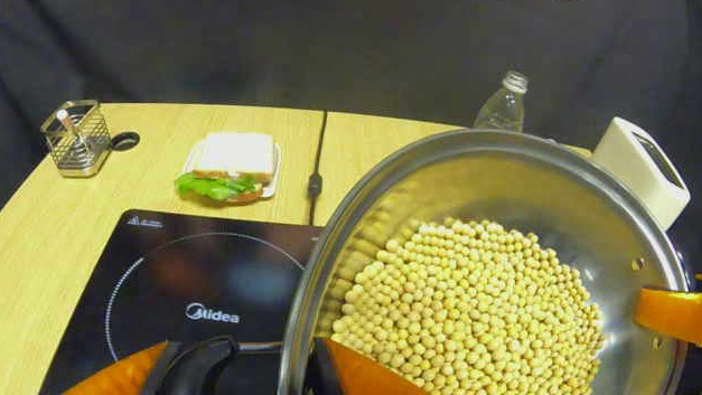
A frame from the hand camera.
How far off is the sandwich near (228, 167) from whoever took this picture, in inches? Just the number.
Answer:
15.5
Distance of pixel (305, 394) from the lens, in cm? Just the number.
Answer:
10.7
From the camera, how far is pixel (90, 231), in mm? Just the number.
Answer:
310
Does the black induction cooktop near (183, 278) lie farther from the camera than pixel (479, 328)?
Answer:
Yes
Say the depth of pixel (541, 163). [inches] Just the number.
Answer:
8.6
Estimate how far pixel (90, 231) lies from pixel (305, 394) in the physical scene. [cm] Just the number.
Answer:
34.1
